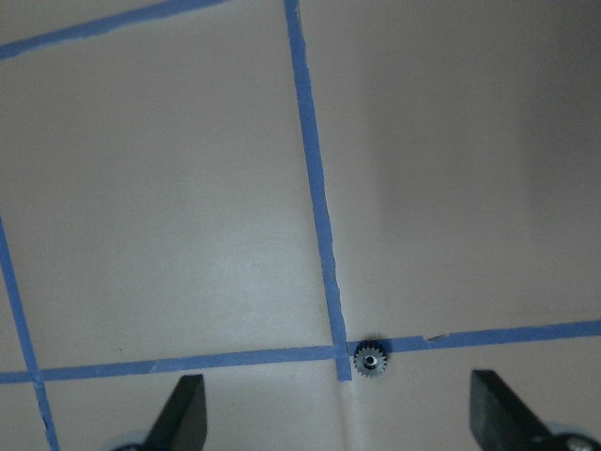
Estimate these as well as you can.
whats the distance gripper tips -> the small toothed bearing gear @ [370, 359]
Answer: 0.137 m.
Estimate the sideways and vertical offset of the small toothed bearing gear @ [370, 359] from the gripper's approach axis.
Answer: 0.033 m right, then 0.045 m down.
